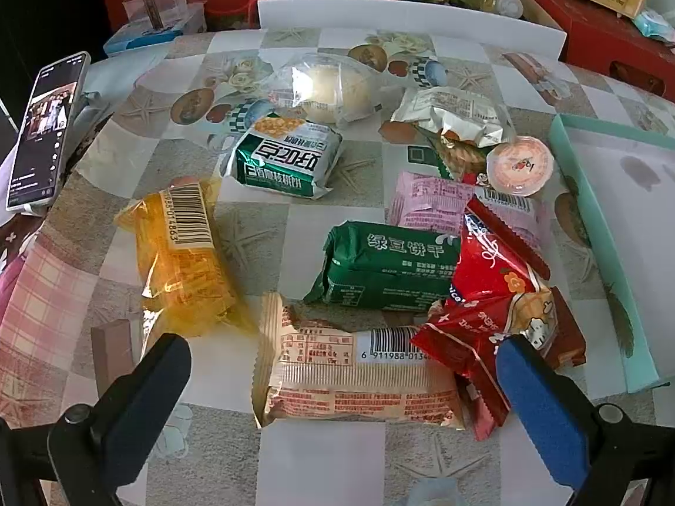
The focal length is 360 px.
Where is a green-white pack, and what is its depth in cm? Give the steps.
Location: (285, 159)
Endpoints: (237, 145), (335, 166)
Span in pixels = √((335 − 237)² + (166 − 145)²) = 100 px
True span ≈ 6.6 cm
Distance = focal length × true span / span in pixels = 360 × 6.6 / 100 = 23.8 cm
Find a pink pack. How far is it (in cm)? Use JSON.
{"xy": [437, 201], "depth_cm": 19.6}
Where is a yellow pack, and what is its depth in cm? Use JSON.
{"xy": [185, 253], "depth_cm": 16.3}
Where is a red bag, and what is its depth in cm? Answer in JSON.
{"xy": [496, 306], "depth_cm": 12.4}
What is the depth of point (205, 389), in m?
0.17
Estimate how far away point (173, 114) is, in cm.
29.1
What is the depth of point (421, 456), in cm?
15.3
